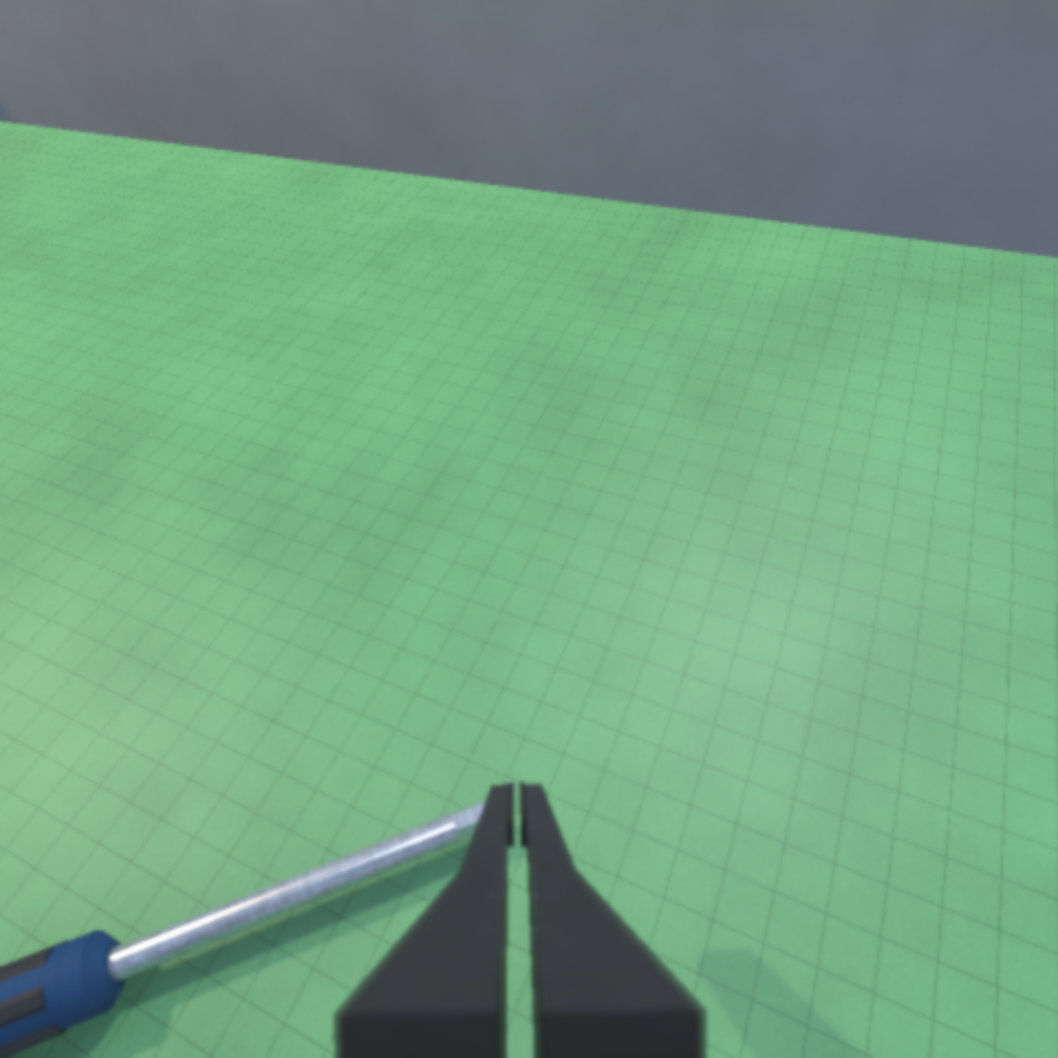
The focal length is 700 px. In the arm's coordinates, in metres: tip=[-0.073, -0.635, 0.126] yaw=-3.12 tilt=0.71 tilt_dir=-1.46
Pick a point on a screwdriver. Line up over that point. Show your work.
Screwdriver: pixel (104, 964)
Spot straight below the gripper: (532, 857)
Error right in the picture ~ -0.085 m
Error up in the picture ~ -0.020 m
Picture right, in the arm's axes = (cos(yaw), sin(yaw)) = (cos(-3.12), sin(-3.12)) = (-1.000, -0.022)
Picture up, in the arm's axes = (-sin(yaw), cos(yaw)) = (0.022, -1.000)
Move = error right * picture right + error up * picture up = -0.085 * (-1.000, -0.022) + (-0.020) * (0.022, -1.000) = (0.085, 0.022) m
New position = tip + move = (-0.073, -0.635) + (0.085, 0.022) = (0.012, -0.613) m
Distance to move = sqrt(0.085**2 + 0.022**2) = 0.088 m
Already lined up (within 0.02 m)? 0.088 >= 0.02, so no
